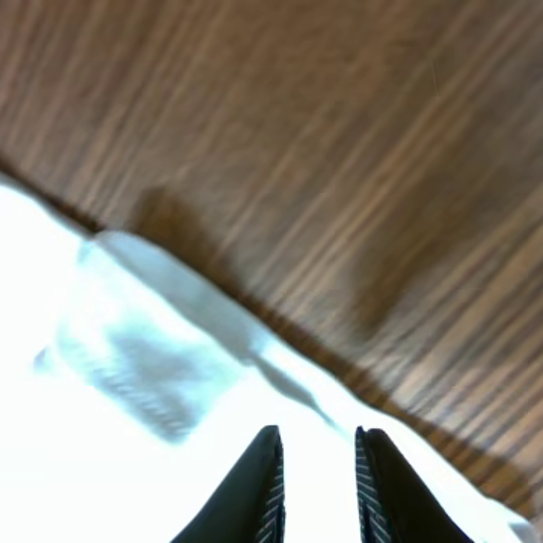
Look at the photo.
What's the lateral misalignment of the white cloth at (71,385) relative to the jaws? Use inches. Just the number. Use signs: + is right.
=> -2.5
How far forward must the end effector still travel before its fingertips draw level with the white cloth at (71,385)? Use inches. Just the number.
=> 1.0
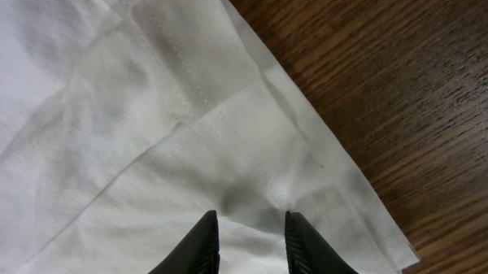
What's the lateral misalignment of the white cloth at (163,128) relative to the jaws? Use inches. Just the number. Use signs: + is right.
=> -1.4
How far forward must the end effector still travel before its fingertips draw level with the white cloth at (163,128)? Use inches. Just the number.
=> 0.7
